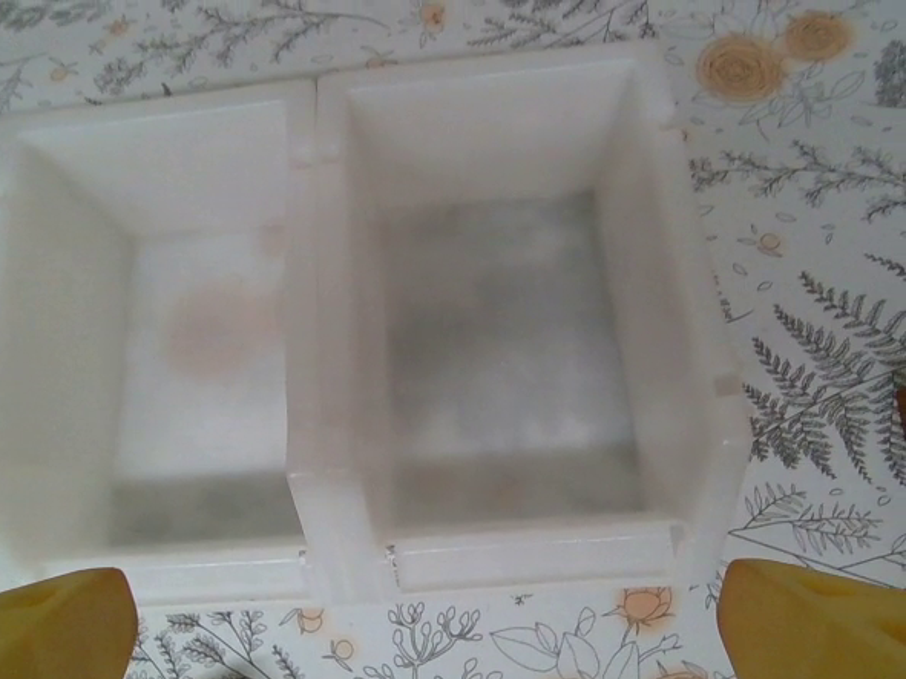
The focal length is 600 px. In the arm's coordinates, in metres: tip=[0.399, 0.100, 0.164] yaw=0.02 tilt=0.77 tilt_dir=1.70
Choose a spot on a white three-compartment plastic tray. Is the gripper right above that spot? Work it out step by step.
White three-compartment plastic tray: at (356, 336)
Where the gripper would land: (461, 583)
Error right in the image ≈ -0.028 m
Error up in the image ≈ 0.074 m
Image right, in the arm's axes = (cos(yaw), sin(yaw)) = (cos(0.02), sin(0.02)) = (1.000, 0.020)
Image up, in the arm's axes = (-sin(yaw), cos(yaw)) = (-0.020, 1.000)
Move = error right × image right + error up × image up = -0.028 × (1.000, 0.020) + 0.074 × (-0.020, 1.000) = (-0.029, 0.073) m
Target = tip + move = (0.399, 0.100) + (-0.029, 0.073) = (0.370, 0.173) m
Distance to move = √((-0.029)² + 0.073²) = 0.079 m
Lined up (within 0.02 m)? 0.079 ≥ 0.02, so no
